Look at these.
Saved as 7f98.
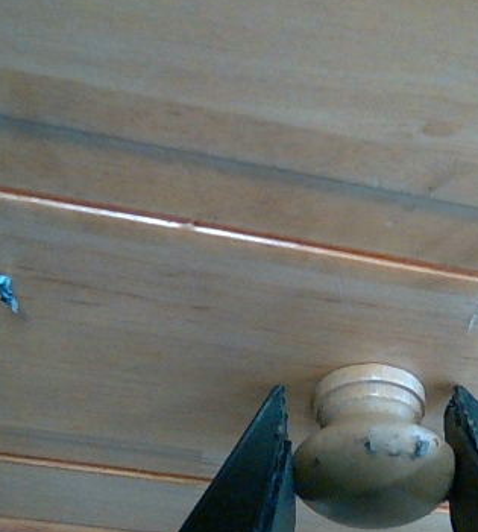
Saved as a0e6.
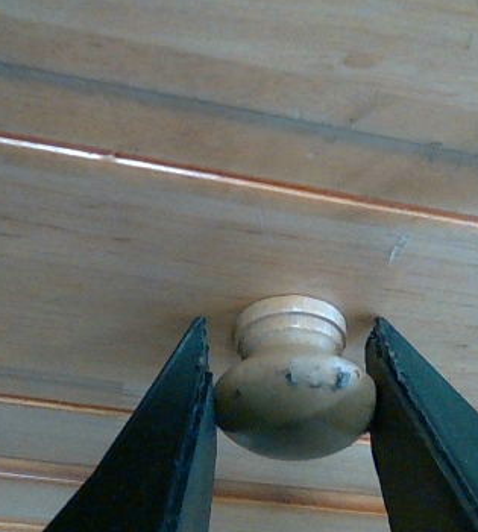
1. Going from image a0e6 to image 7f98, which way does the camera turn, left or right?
left
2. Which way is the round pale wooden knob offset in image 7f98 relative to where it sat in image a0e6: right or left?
right
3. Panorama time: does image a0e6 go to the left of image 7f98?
no
